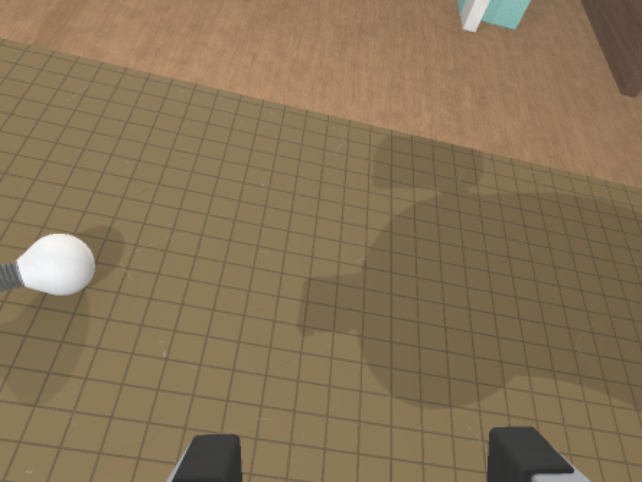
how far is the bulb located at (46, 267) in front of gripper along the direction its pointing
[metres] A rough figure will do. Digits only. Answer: 0.11
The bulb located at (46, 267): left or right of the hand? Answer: left
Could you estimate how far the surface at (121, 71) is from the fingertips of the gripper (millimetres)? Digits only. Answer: 314
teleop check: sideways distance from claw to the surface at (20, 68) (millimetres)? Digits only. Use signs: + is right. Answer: -185
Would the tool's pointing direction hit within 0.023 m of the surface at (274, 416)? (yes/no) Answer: no
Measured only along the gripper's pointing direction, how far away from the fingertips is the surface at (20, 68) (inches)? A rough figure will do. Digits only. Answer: 9
